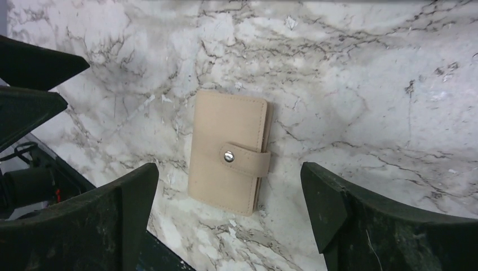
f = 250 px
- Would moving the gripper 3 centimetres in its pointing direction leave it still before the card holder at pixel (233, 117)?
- yep
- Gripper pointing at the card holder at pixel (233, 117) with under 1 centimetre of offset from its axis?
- nope
